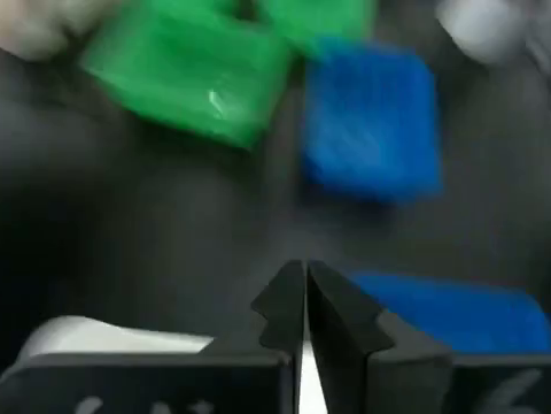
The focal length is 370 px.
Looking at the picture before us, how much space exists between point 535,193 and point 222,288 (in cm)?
34.7

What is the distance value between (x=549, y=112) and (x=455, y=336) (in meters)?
0.320

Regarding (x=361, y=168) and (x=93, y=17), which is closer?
(x=361, y=168)

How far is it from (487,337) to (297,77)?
12.62 inches

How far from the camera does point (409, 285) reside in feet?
1.030

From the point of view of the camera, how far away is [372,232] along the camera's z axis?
35.6cm

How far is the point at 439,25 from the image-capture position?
0.491 metres

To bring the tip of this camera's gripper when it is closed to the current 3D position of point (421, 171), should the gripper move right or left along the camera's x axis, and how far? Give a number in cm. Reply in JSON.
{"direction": "right", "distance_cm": 12.0}

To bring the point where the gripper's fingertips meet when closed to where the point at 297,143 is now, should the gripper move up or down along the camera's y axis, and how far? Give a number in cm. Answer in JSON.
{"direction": "up", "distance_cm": 8.6}

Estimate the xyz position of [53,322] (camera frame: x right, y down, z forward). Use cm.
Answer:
(-17.4, 9.1, 28.6)

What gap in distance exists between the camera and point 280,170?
0.370m

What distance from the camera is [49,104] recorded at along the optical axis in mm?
366

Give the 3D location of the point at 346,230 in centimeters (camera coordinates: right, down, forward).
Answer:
(6.7, 2.2, 35.3)

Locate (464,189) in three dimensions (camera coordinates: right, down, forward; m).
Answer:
(0.198, -0.019, 0.391)

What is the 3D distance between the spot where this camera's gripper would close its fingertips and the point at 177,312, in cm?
22.3

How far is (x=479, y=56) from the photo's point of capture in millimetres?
478

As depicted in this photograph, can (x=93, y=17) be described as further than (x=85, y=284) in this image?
Yes

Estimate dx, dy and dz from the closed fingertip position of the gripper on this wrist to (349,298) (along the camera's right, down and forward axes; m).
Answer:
(0.006, -0.001, -0.031)

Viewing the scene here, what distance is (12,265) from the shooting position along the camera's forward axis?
300 mm

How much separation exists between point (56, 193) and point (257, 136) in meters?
0.195

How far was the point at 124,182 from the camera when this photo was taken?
34.3 cm

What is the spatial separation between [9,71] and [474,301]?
48.9 centimetres

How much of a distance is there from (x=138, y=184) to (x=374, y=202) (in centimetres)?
22.8

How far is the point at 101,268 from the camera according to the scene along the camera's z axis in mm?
308

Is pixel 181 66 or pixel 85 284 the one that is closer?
pixel 85 284
